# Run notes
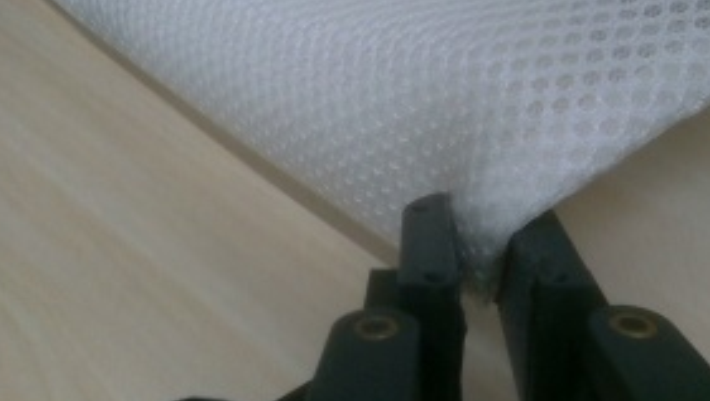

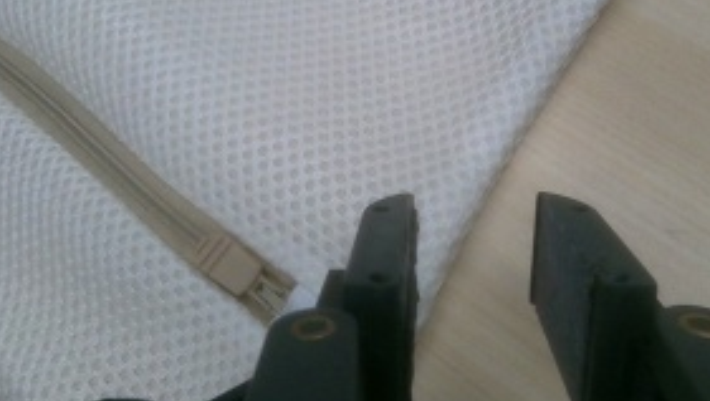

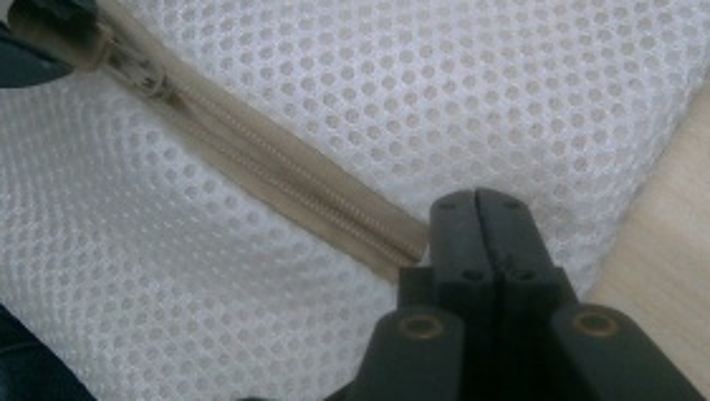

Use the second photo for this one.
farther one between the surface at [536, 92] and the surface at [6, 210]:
the surface at [6, 210]
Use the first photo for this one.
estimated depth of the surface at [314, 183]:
13cm
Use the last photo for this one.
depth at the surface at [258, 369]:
10cm
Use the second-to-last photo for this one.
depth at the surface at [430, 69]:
14cm
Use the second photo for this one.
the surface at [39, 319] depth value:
14cm
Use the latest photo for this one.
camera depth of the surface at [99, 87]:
13cm
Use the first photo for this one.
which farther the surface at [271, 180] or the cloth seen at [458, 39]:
the surface at [271, 180]
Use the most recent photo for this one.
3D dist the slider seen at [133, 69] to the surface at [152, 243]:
4cm
